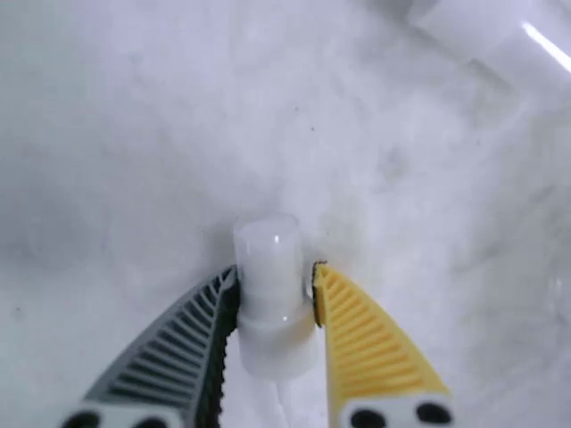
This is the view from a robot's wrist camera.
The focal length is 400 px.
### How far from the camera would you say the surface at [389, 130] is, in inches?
4.4 in.

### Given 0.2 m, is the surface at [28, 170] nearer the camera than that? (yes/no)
Yes.

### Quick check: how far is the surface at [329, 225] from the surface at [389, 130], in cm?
3.2 cm.

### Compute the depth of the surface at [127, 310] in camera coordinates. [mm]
135 mm.

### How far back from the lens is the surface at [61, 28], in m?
0.105 m.

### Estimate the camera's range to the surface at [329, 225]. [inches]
4.8 in.

